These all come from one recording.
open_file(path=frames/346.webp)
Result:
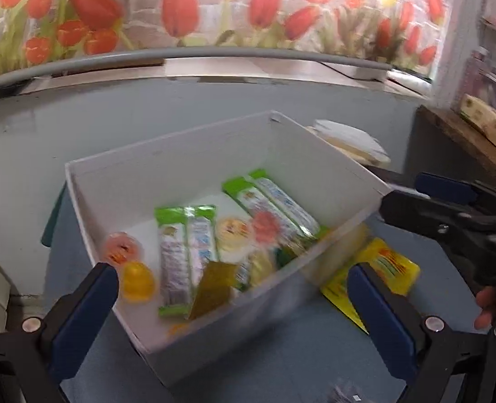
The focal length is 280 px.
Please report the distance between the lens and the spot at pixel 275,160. 41.4 centimeters.
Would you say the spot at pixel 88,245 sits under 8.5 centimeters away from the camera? Nope.
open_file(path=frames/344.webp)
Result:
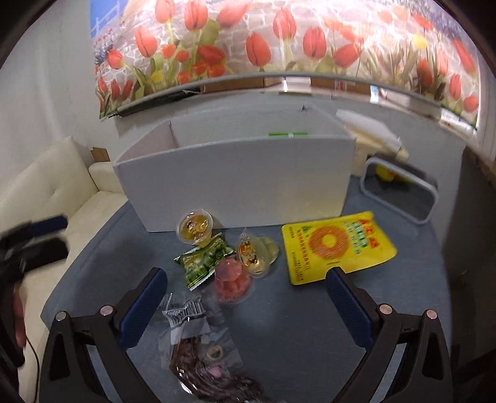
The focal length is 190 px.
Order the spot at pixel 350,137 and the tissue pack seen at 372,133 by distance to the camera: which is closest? The spot at pixel 350,137.
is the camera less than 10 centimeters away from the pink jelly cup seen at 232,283 Nope.
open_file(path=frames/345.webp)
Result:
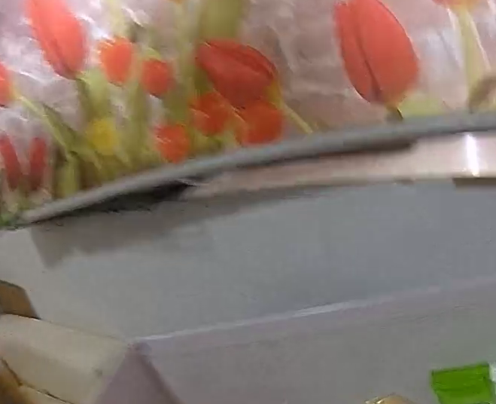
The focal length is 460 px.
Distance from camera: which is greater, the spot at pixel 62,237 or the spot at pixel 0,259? The spot at pixel 0,259.
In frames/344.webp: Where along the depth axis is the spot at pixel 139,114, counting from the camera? 63.0 centimeters.
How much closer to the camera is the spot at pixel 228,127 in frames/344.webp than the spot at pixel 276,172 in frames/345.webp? 18.0 centimeters.
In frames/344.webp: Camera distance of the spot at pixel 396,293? 14.6 centimeters.
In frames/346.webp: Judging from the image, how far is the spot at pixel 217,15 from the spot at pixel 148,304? 42.1 centimeters.
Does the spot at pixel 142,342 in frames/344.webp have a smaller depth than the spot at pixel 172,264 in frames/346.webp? Yep.
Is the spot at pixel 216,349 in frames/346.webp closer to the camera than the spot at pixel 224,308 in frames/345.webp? Yep.
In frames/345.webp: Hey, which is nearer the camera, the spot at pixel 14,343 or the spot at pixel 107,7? The spot at pixel 107,7.
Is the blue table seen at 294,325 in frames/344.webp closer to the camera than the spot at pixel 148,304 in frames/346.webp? Yep.
